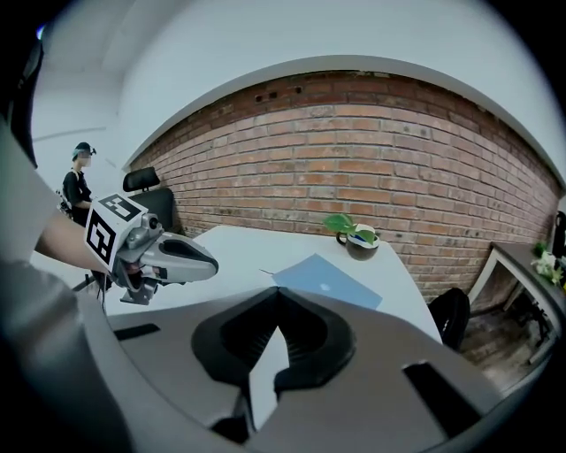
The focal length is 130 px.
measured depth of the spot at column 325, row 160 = 52.2 cm.
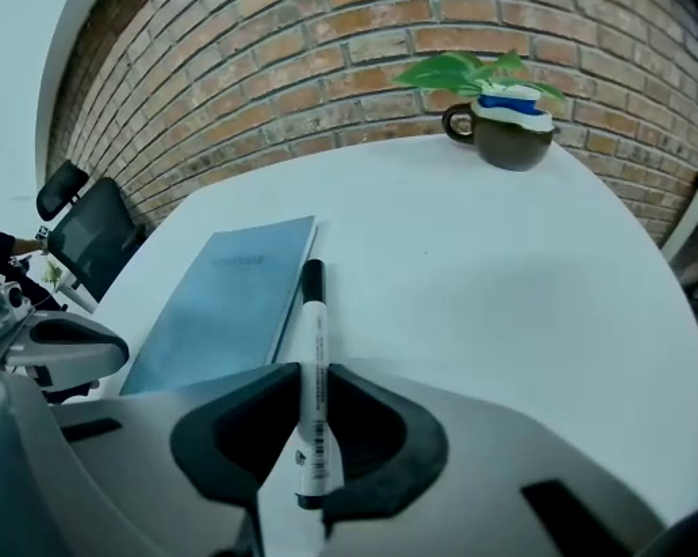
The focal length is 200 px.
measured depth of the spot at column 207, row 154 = 45.7 cm.
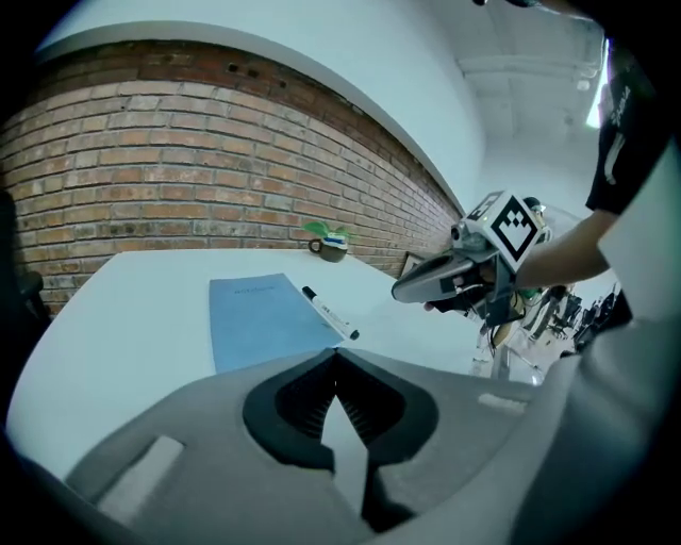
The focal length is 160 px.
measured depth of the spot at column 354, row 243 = 93.5 cm.
